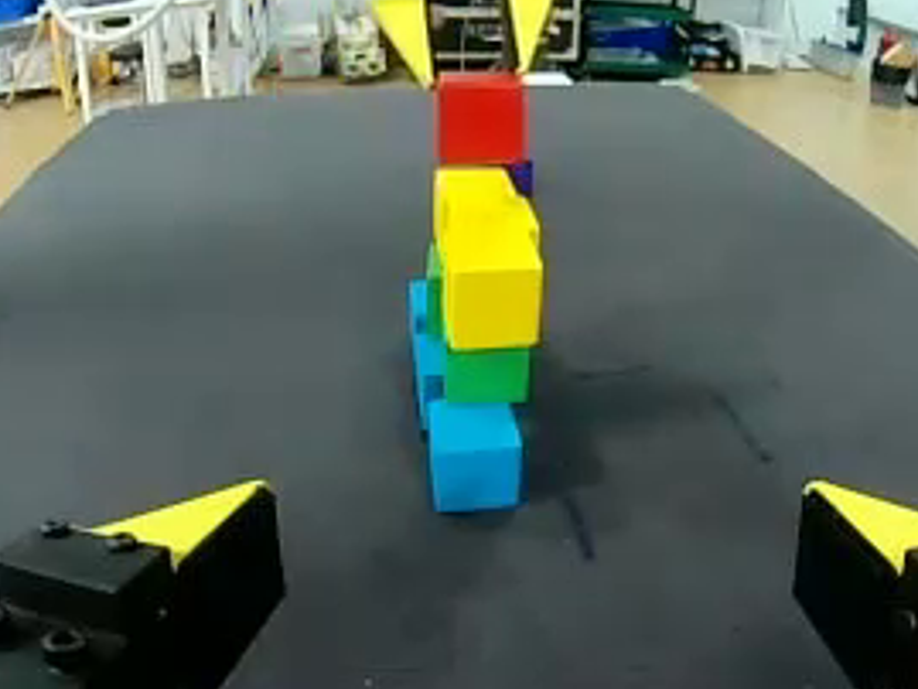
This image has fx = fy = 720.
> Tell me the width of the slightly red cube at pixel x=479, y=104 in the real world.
About 31 millimeters.
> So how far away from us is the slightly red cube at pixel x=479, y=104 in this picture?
About 253 millimeters.
